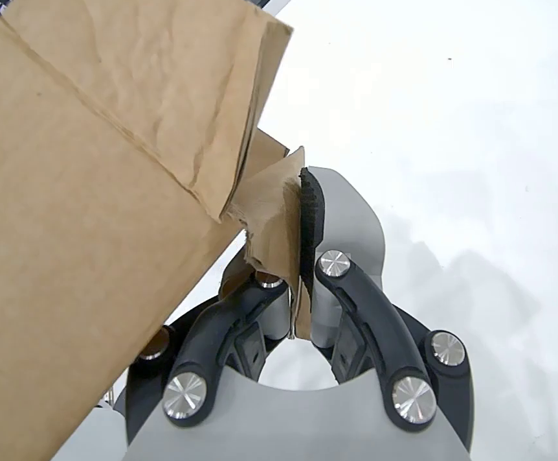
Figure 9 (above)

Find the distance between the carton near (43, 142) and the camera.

Approx. 72 mm

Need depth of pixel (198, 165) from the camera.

Approx. 67 mm

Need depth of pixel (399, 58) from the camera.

Approx. 277 mm

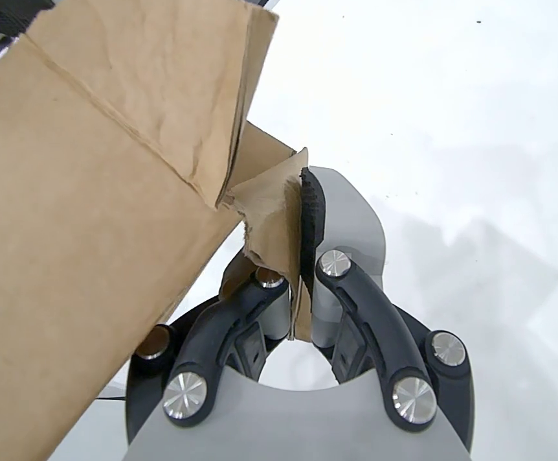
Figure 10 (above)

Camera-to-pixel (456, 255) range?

Approx. 196 mm

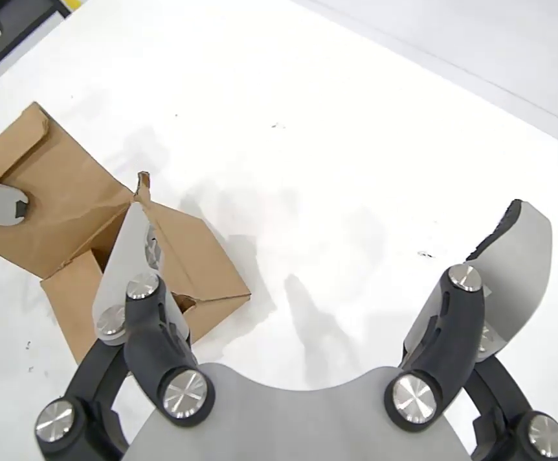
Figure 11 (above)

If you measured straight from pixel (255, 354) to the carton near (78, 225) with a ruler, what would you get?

Approx. 150 mm

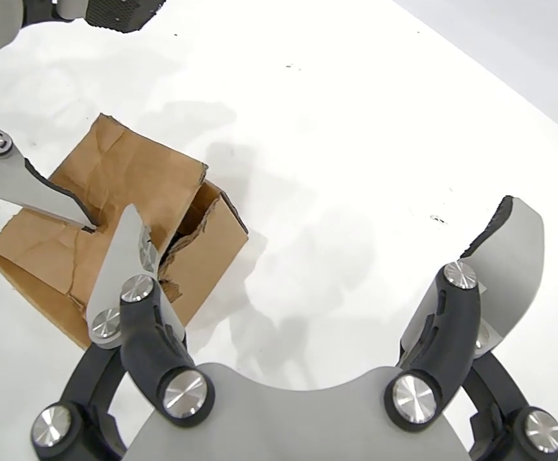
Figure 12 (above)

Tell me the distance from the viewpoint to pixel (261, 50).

Approx. 262 mm

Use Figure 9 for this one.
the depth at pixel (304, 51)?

Approx. 372 mm

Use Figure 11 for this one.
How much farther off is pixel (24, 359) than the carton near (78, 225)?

Approx. 106 mm

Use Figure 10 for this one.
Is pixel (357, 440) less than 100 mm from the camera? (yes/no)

Yes

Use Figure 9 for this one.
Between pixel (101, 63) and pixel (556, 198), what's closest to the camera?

Pixel (101, 63)

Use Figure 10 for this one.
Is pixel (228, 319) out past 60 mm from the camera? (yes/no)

Yes

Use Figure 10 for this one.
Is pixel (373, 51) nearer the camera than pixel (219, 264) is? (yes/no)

Yes

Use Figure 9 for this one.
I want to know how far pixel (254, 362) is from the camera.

Approx. 90 mm

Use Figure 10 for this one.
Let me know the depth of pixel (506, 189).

Approx. 179 mm

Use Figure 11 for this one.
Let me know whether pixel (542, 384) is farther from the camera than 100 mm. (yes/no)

Yes

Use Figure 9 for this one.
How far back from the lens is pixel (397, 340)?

Approx. 69 mm

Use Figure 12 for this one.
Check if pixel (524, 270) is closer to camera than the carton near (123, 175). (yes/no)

Yes

